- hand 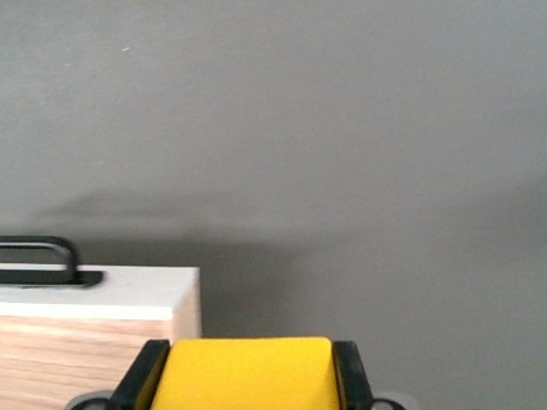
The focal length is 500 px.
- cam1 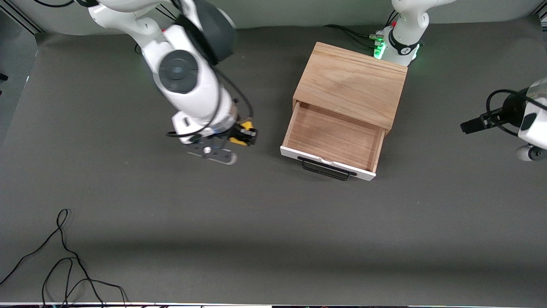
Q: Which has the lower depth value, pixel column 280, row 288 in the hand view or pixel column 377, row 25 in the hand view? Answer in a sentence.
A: Out of pixel column 280, row 288 in the hand view and pixel column 377, row 25 in the hand view, closest to the camera is pixel column 377, row 25 in the hand view.
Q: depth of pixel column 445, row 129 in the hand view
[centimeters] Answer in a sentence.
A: From the lens, pixel column 445, row 129 in the hand view is about 45.7 centimetres away.
